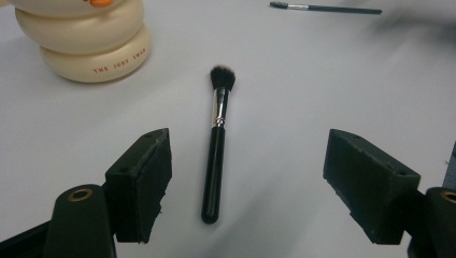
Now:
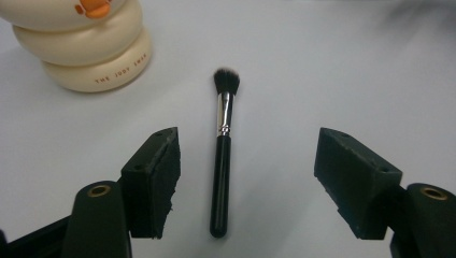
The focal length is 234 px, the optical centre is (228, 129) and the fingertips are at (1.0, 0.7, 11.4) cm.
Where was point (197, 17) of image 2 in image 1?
[196, 19]
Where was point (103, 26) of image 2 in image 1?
[106, 16]
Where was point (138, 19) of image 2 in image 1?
[139, 14]
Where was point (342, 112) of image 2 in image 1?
[337, 111]
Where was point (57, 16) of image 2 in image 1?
[61, 1]
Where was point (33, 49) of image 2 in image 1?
[33, 35]
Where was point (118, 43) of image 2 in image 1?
[119, 35]
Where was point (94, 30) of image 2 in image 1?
[96, 19]
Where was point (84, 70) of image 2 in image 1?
[83, 59]
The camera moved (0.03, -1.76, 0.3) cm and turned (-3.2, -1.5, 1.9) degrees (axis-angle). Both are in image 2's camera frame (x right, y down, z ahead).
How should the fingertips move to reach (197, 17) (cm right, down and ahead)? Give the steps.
Same point in image 1: (196, 19)
Lens distortion: small
Without the rotation = (196, 19) rotated by (3.2, 1.5, -1.9) degrees = (197, 4)
Shift in y = 4 - 17 = -13 px
Pixels from centre = 4 - 129 = -125 px
Depth = (focal length × move down - pixels from centre × move ahead) / shift = (234 × (-1.76) - (-125) × 0.3) / (-13) = (-411.84 - (-37.5)) / (-13) = -374.34 / (-13) = 28.8 cm
Right of the camera = (x - centre x) × depth / focal length = (197 - 228) × 28.8 / 234 = -3.8 cm
Down from the camera = (y - centre y) × depth / focal length = (17 - 129) × 28.8 / 234 = -13.8 cm
Offset = (right, down, depth) - fingertips = (-3.8, -13.8, 28.8) - (1.0, 0.7, 11.4) = (-4.8, -14.5, 17.4) cm
Between the fingers? no
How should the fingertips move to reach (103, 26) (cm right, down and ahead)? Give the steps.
Same point in image 1: (106, 16)
Lens distortion: small
Without the rotation = (106, 16) rotated by (3.2, 1.5, -1.9) degrees = (106, 5)
Shift in y = 5 - 26 = -21 px
Pixels from centre = 5 - 129 = -124 px
Depth = (focal length × move down - pixels from centre × move ahead) / shift = (234 × (-1.76) - (-124) × 0.3) / (-21) = (-411.84 - (-37.2)) / (-21) = -374.64 / (-21) = 17.8 cm
Right of the camera = (x - centre x) × depth / focal length = (103 - 228) × 17.8 / 234 = -9.5 cm
Down from the camera = (y - centre y) × depth / focal length = (26 - 129) × 17.8 / 234 = -7.8 cm
Offset = (right, down, depth) - fingertips = (-9.5, -7.8, 17.8) - (1.0, 0.7, 11.4) = (-10.5, -8.5, 6.4) cm
Between the fingers? no
